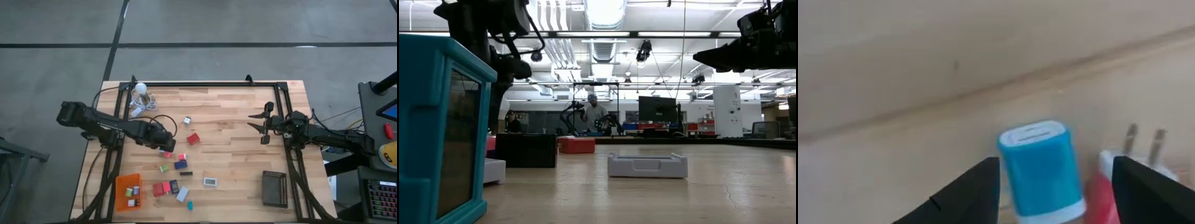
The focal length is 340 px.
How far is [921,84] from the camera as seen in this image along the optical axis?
0.142 metres

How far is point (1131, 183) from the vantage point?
0.088m

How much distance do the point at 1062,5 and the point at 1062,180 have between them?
7.0 cm

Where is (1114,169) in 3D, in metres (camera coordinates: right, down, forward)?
(0.037, 0.018, 0.102)

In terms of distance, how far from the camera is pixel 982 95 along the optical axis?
0.144 metres

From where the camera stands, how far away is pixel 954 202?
73mm

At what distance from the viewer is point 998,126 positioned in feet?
0.482

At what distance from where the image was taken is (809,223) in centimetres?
15.4

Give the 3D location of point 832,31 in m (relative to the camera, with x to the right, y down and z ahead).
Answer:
(-0.063, -0.031, 0.137)

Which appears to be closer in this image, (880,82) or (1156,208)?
(1156,208)

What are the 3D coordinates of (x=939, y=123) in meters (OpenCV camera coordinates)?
(-0.024, 0.005, 0.146)

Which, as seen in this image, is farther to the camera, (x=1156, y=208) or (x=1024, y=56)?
(x=1024, y=56)

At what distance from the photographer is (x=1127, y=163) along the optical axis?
3.77 inches

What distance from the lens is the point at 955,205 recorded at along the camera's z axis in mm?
72

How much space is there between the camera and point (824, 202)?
5.99 inches

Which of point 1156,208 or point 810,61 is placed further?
point 810,61

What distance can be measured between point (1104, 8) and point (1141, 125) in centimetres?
5.4

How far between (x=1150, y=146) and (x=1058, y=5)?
2.99 inches

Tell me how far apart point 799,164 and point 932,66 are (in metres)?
0.069

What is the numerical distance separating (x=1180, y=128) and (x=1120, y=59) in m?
0.044
